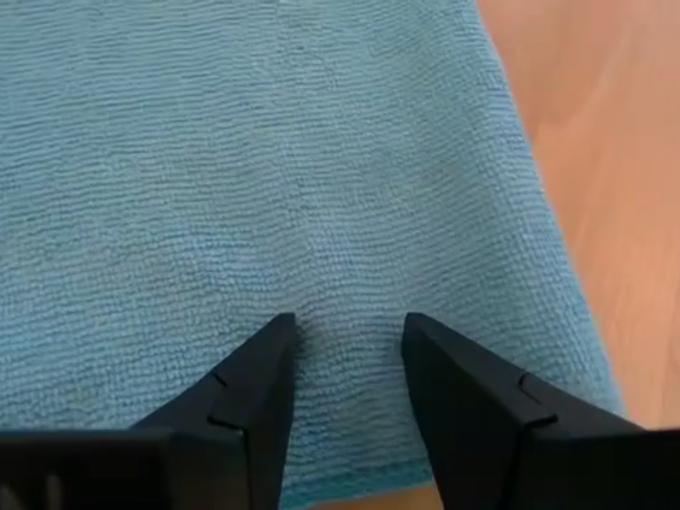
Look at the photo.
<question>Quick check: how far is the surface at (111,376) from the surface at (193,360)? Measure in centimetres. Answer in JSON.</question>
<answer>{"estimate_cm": 1.9}</answer>
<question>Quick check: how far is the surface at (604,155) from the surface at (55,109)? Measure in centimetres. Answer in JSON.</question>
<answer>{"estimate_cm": 15.2}</answer>
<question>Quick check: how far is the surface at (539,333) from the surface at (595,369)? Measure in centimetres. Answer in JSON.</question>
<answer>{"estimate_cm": 1.4}</answer>
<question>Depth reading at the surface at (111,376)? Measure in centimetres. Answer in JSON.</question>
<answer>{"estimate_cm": 10.0}</answer>
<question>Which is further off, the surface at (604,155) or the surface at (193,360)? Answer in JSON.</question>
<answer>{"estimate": "surface at (604,155)"}</answer>
